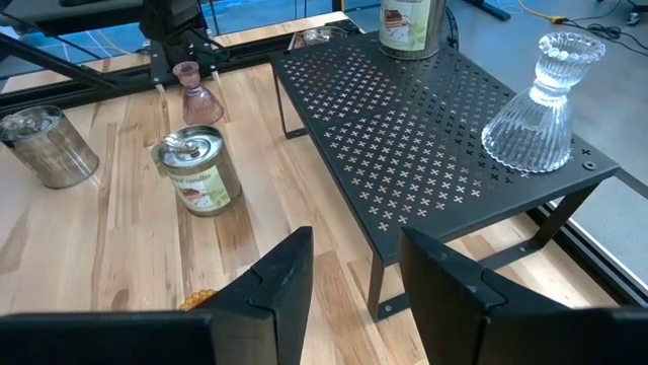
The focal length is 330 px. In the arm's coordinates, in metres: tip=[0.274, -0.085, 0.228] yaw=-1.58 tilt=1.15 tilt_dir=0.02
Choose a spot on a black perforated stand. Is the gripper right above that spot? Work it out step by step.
Black perforated stand: at (395, 115)
Where the gripper would land: below the picture
Gap right in the picture: about 0.045 m
Gap up in the picture: about 0.210 m
Picture right, in the arm's axes = (cos(yaw), sin(yaw)) = (cos(-1.58), sin(-1.58)) = (-0.009, -1.000)
Picture up, in the arm's axes = (-sin(yaw), cos(yaw)) = (1.000, -0.009)
Move = gap right * picture right + gap up * picture up = 0.045 * (-0.009, -1.000) + 0.210 * (1.000, -0.009) = (0.210, -0.047) m
Goal = tip + move = (0.274, -0.085) + (0.210, -0.047) = (0.484, -0.132) m
Length of the move = sqrt(0.210^2 + (-0.047)^2) = 0.215 m
Lined up (within 0.02 m)? 0.215 >= 0.02, so no
